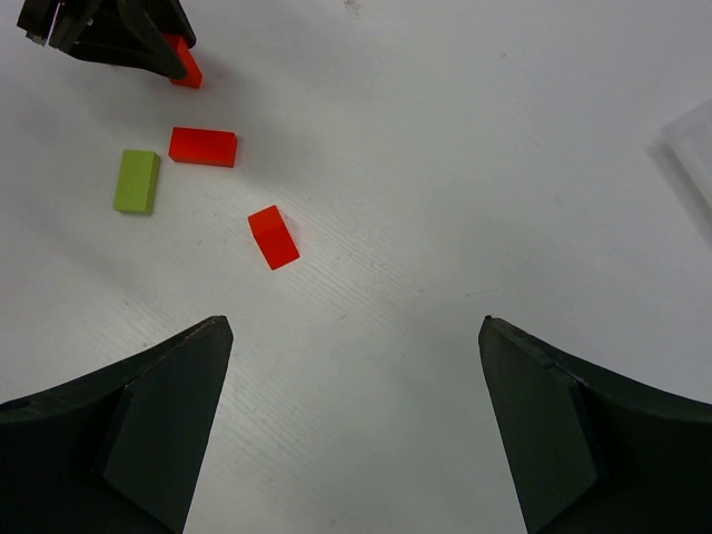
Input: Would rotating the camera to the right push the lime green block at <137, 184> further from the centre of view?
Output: yes
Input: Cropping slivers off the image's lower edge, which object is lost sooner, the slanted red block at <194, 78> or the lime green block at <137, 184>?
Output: the lime green block
